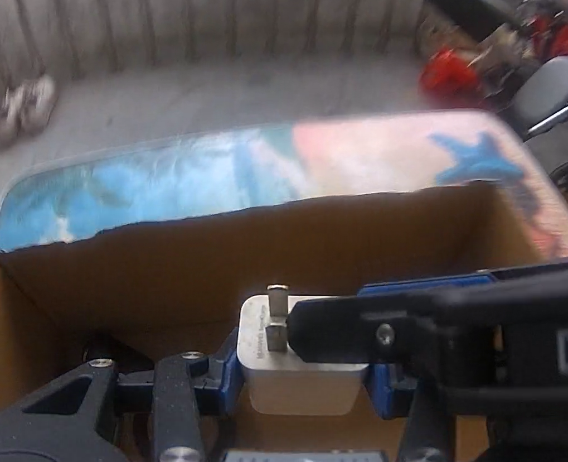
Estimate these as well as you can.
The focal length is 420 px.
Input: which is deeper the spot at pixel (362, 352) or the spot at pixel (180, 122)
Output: The spot at pixel (180, 122) is further.
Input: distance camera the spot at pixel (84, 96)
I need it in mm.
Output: Roughly 1306 mm from the viewpoint.
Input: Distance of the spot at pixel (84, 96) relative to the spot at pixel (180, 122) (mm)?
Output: They're about 434 mm apart.
